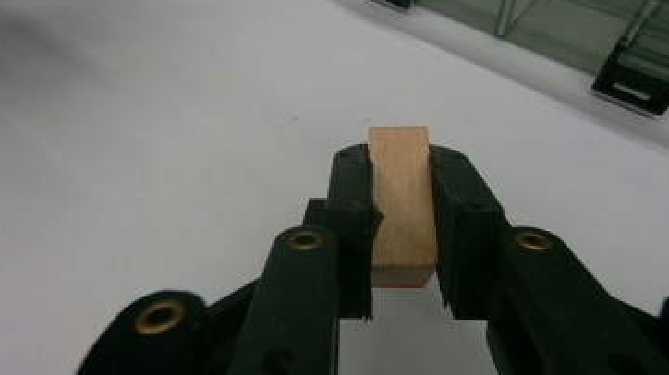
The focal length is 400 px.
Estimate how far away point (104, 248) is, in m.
0.141
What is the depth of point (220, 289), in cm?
12.9
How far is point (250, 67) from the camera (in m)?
0.187
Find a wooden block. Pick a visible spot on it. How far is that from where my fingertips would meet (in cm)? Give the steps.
Where the fingertips would meet: pixel (395, 176), depth ≈ 11.2 cm
Wooden block: pixel (405, 241), depth ≈ 8.4 cm
Ahead = object depth - fingertip depth = 8.4 - 11.2 = -2.8 cm
Right of the fingertips ≈ 0.0 cm
Down from the fingertips ≈ 1.2 cm
Straight-line distance = sqrt(ahead^2 + right^2 + down^2) = sqrt((-2.8)^2 + 0.0^2 + 1.2^2) = 3.0 cm
